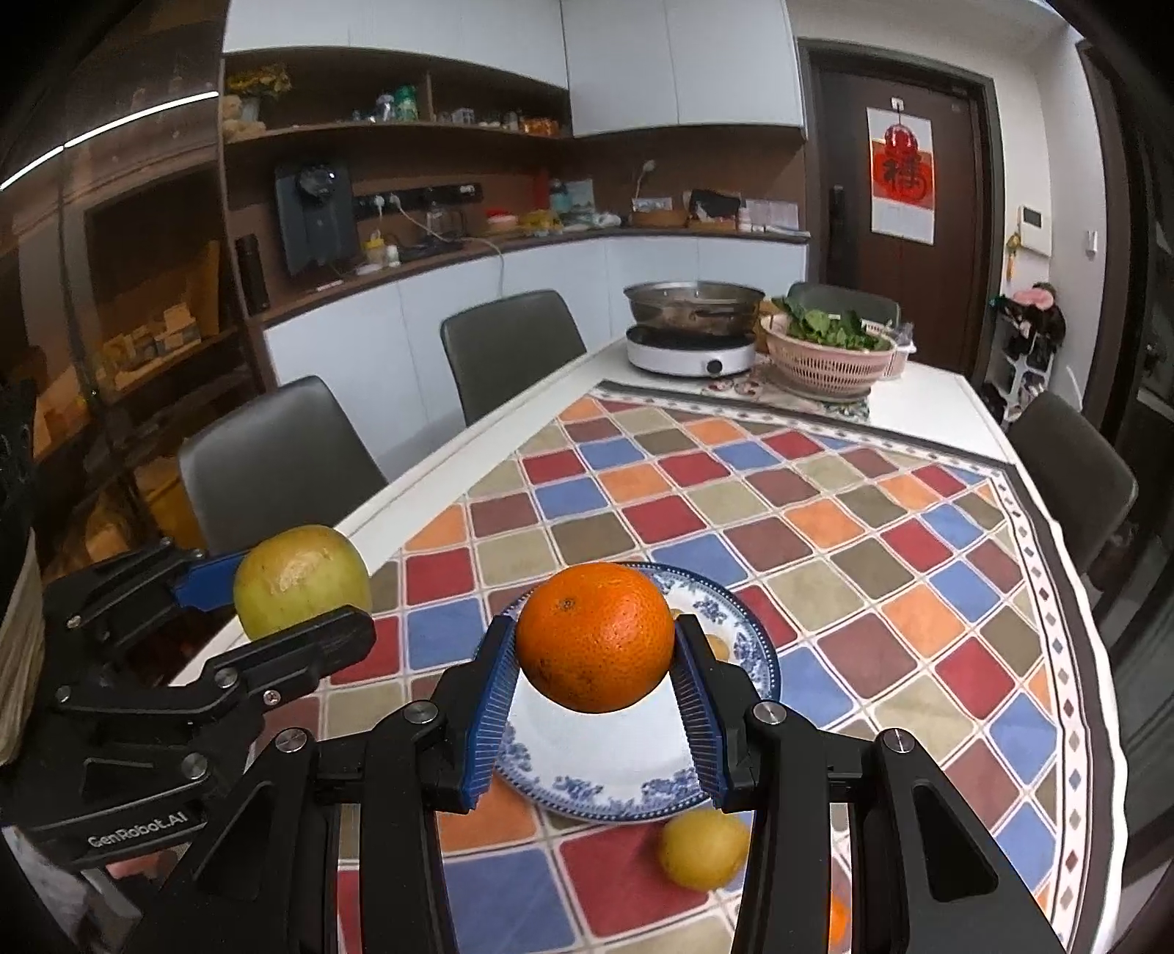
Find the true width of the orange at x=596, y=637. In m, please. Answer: 0.038 m
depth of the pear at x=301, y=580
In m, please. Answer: 0.111 m
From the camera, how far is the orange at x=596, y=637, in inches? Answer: 3.8 in
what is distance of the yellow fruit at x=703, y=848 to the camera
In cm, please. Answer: 17.0 cm
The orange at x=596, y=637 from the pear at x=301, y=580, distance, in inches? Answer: 3.4 in
